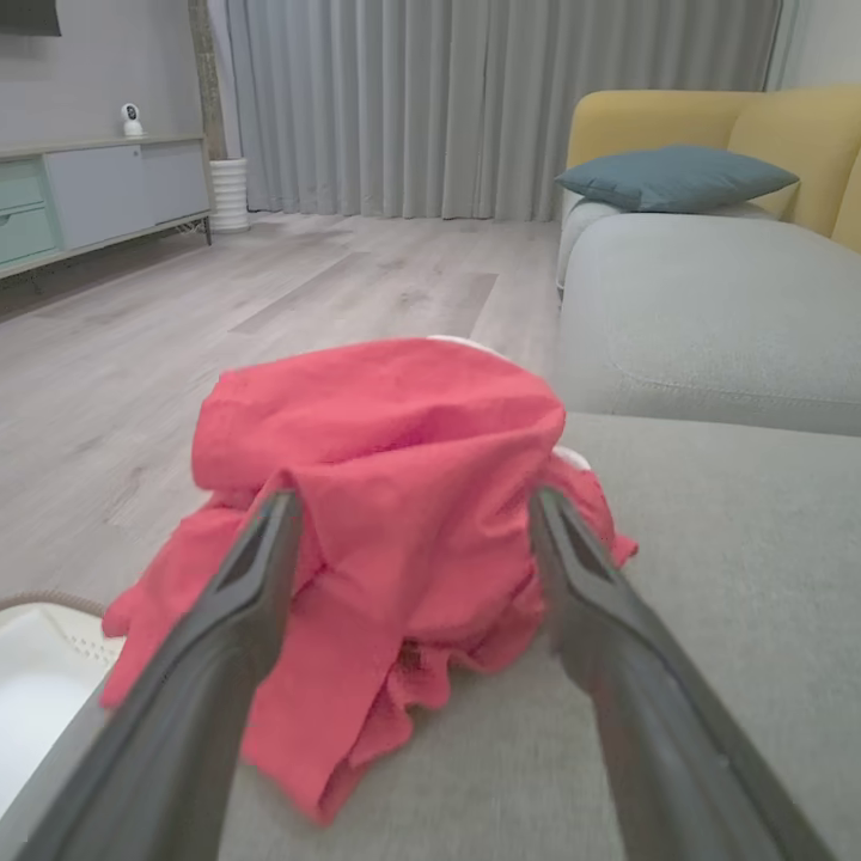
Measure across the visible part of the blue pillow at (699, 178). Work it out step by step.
Actual span ≈ 64.6 cm
Opposite edges: (557, 178), (797, 178)
Span in the image = 797 - 557 = 240 px
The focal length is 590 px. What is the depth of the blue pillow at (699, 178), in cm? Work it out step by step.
Depth = focal length · actual span / span in the image = 590 · 64.6 / 240 = 158.8 cm
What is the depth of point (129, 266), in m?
2.534
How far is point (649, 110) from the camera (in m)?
2.434
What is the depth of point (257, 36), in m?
3.381
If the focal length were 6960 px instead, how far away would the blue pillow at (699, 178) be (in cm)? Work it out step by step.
Depth = focal length · actual span / span in the image = 6960 · 64.6 / 240 = 1873.4 cm
